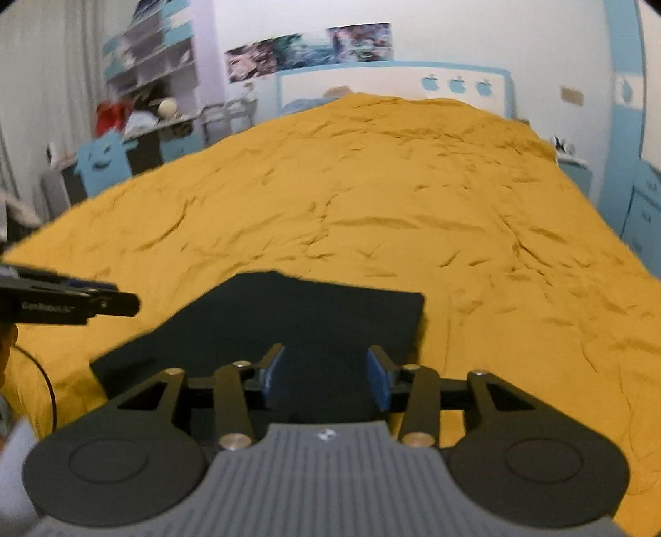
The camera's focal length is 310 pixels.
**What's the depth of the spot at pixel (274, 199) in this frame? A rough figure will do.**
About 0.67 m.

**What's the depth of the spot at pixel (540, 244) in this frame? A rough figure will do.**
About 0.43 m.

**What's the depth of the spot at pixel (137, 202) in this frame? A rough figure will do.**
About 0.75 m.

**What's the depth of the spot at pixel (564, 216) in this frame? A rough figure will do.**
About 0.53 m.

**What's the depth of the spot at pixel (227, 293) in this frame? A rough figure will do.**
About 0.33 m.

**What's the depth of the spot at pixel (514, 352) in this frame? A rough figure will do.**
About 0.24 m.

